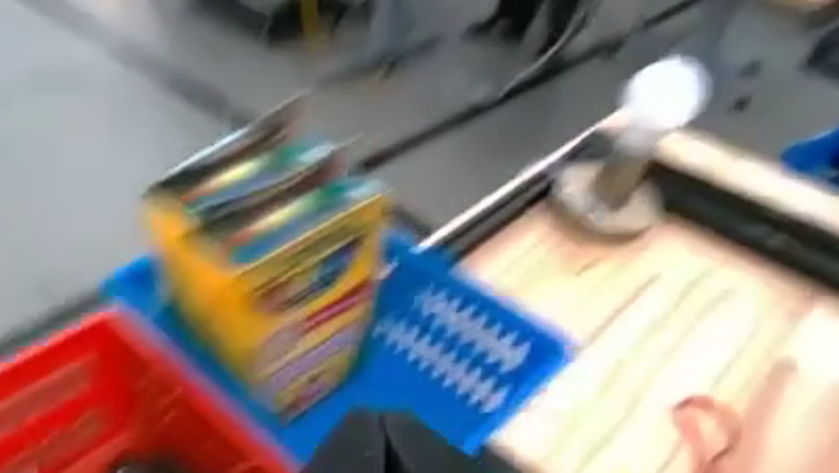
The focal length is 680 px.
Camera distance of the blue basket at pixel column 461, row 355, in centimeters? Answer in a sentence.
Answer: The camera sees the blue basket at pixel column 461, row 355 at a depth of 29.5 cm.
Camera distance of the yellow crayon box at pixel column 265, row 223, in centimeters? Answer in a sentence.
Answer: The camera sees the yellow crayon box at pixel column 265, row 223 at a depth of 23.3 cm.
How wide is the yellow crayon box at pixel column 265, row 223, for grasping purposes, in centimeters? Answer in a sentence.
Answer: From the image, the width of the yellow crayon box at pixel column 265, row 223 is estimated at 10.3 cm.
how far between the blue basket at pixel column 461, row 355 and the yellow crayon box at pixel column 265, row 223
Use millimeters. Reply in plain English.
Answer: Straight-line distance, the blue basket at pixel column 461, row 355 to the yellow crayon box at pixel column 265, row 223: 112 mm.
